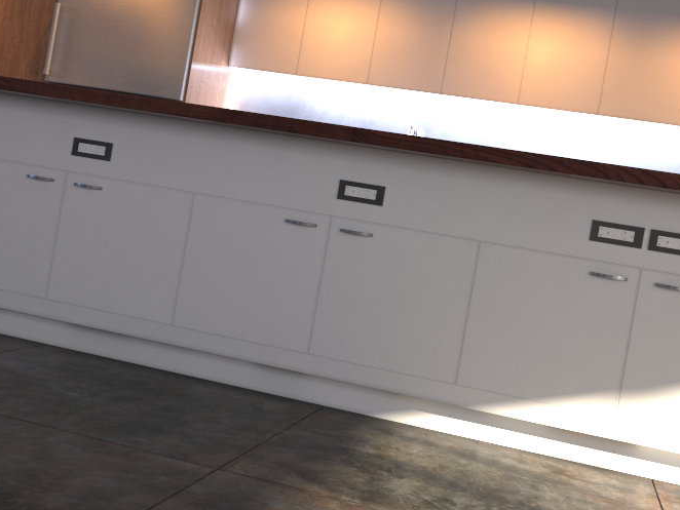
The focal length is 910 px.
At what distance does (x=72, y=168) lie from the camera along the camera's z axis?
338 centimetres

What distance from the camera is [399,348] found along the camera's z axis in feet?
10.1

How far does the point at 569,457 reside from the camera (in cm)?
298

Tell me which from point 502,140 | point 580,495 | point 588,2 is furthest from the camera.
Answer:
point 502,140

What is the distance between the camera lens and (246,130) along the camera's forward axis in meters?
3.21

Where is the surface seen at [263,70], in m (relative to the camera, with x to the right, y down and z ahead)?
(-0.51, -1.23, 6.01)

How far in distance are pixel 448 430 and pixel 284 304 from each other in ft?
2.32

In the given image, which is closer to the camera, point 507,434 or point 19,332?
point 507,434

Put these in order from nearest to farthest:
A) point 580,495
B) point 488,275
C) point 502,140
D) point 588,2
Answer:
1. point 580,495
2. point 488,275
3. point 588,2
4. point 502,140

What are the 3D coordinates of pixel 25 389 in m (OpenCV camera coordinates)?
(-0.93, 0.40, 2.71)

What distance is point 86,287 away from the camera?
3366mm

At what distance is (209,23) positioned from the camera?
5681 millimetres

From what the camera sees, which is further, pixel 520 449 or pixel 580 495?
pixel 520 449

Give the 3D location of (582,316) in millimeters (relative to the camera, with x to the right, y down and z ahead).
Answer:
(781, 198, 2918)

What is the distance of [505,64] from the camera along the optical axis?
18.4 feet

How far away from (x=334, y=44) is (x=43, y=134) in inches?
112

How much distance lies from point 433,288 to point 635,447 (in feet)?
2.70

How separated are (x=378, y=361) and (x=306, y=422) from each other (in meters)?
0.35

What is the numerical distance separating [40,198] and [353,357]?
133 cm

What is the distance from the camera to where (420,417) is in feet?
10.2

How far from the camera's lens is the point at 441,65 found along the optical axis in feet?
18.7

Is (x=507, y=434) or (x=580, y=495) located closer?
(x=580, y=495)

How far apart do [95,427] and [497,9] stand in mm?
4098
